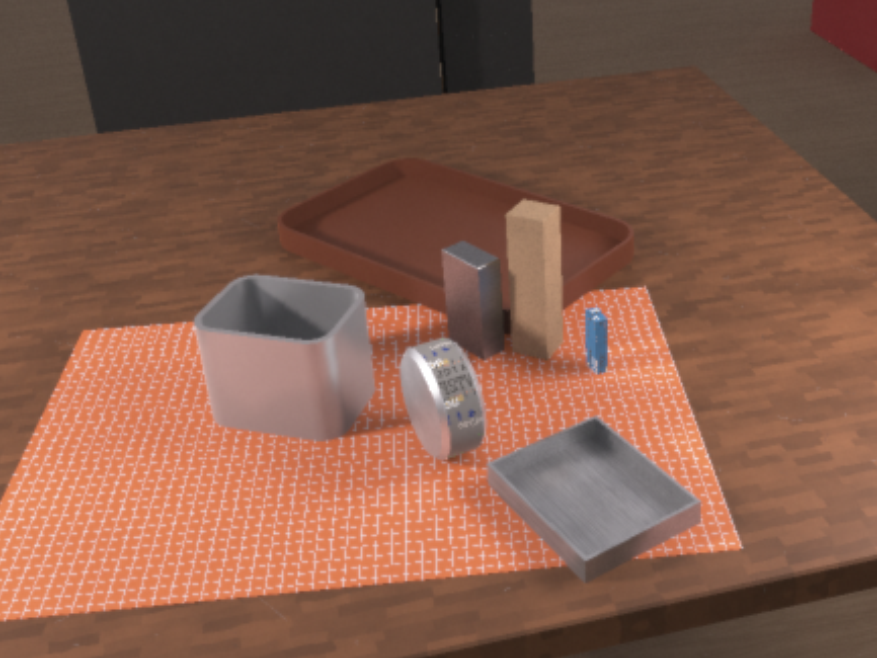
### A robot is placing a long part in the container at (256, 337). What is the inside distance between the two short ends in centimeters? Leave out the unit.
10

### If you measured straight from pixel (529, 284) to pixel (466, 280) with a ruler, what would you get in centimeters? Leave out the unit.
5

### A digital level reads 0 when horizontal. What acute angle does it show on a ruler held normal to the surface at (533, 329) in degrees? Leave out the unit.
0

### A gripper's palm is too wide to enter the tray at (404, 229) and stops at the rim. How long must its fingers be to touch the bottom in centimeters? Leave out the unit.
2

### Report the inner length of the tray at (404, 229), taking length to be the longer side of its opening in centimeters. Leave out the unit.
32

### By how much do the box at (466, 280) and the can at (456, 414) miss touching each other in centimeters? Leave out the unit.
7

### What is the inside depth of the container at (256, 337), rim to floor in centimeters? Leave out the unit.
8

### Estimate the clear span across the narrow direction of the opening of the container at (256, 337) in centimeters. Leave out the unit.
8

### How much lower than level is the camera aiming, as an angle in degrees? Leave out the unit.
32

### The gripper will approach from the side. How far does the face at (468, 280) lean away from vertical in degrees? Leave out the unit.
0

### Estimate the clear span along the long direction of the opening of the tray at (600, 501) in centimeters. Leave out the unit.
11

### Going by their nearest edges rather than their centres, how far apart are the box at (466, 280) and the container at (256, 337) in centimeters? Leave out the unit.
8

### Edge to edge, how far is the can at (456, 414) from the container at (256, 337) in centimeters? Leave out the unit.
4

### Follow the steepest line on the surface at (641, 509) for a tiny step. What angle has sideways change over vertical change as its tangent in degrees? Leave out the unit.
90

